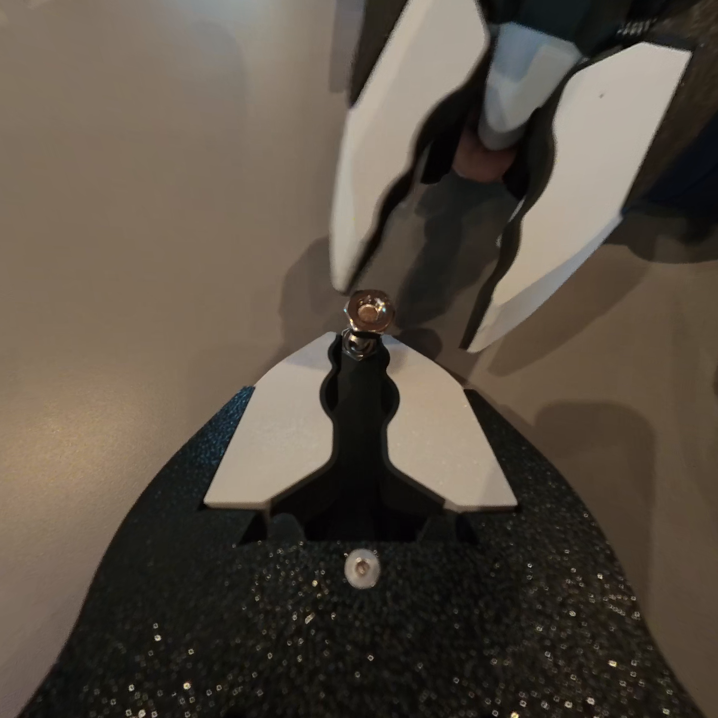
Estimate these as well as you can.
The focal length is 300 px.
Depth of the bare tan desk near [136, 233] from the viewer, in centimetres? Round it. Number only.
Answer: 15
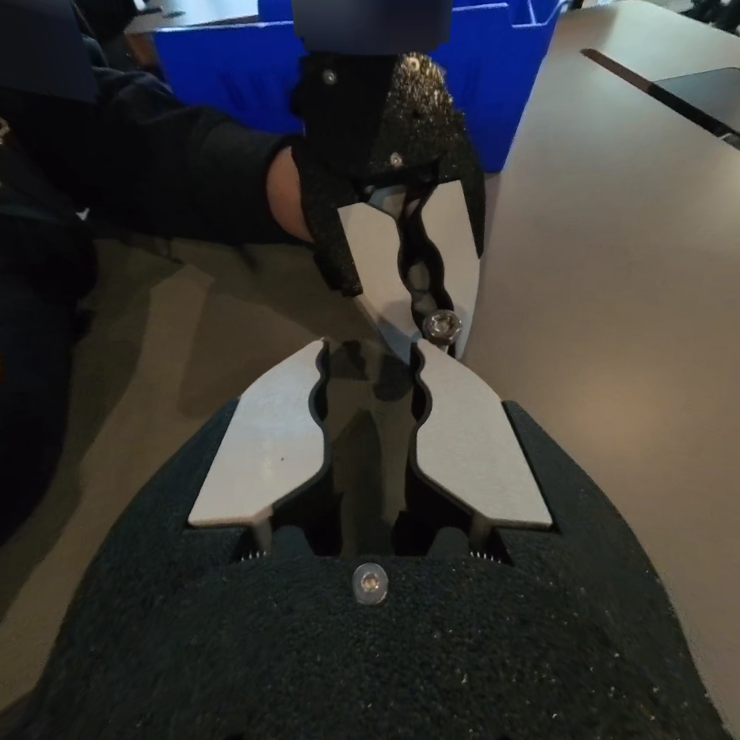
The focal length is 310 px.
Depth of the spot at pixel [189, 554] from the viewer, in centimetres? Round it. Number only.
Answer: 6
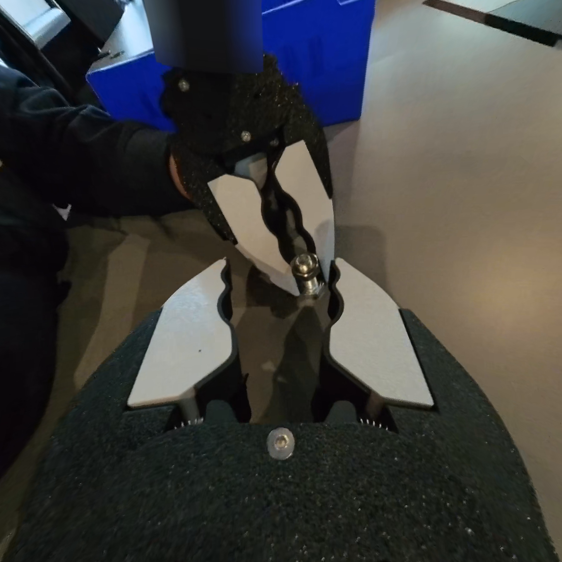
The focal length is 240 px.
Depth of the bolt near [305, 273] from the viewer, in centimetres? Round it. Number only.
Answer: 14
